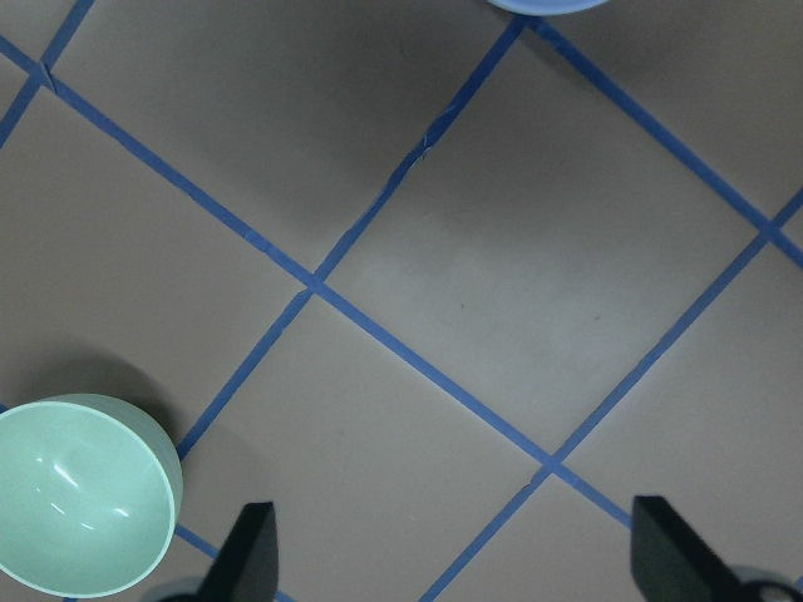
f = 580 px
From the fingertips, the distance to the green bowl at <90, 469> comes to 397 millimetres.
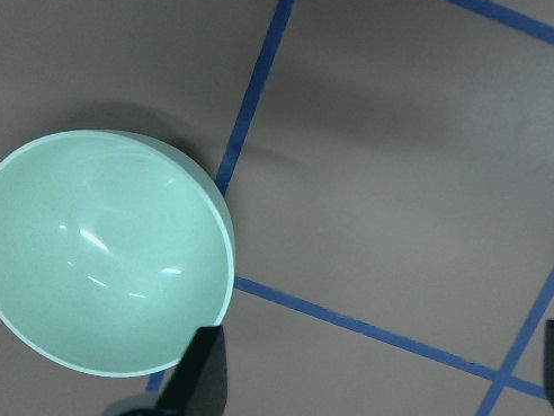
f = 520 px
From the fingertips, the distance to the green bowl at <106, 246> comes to 254 millimetres.
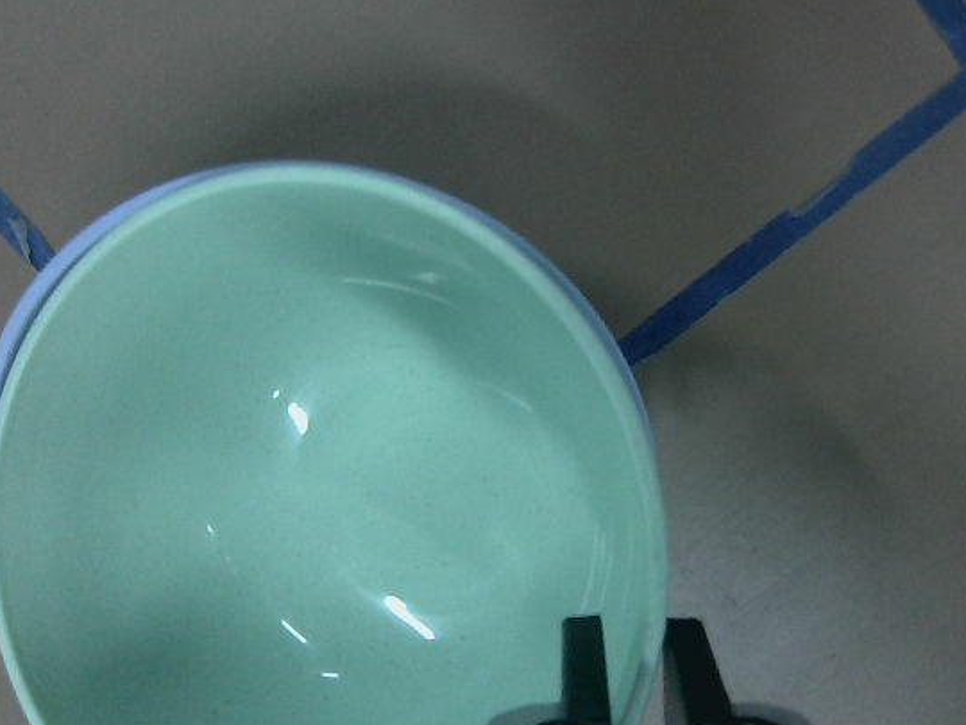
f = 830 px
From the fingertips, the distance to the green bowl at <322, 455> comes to 118 millimetres.
